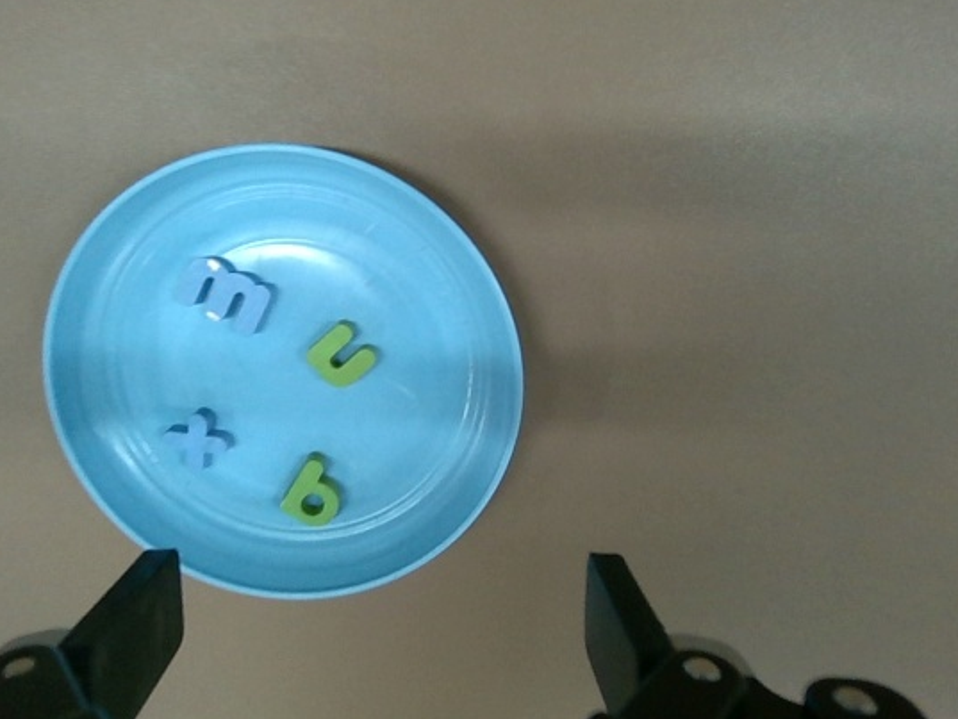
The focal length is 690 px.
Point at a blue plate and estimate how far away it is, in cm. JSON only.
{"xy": [284, 377], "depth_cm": 30.8}
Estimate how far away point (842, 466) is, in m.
0.32
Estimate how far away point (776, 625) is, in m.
0.34
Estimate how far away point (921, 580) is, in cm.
33.4
